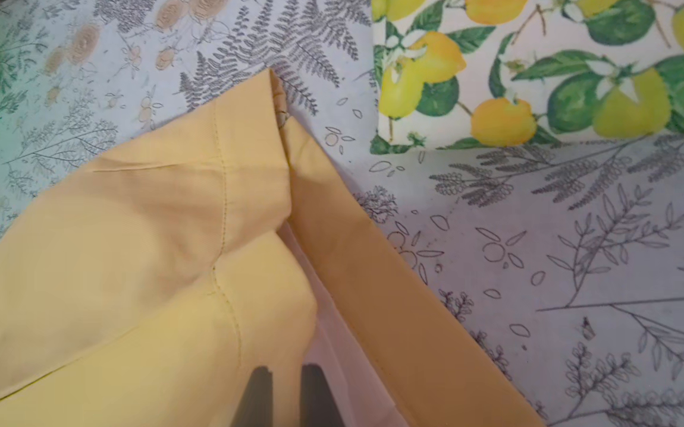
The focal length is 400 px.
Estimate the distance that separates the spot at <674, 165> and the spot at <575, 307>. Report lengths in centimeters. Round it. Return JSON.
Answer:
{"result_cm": 6}
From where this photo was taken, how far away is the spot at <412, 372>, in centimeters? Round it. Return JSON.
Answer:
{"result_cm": 18}
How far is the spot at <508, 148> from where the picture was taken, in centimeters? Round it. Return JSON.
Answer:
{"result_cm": 19}
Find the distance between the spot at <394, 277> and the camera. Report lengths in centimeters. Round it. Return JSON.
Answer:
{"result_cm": 19}
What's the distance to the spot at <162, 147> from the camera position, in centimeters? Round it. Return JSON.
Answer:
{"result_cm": 24}
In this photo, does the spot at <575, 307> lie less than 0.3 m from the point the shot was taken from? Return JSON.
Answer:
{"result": true}
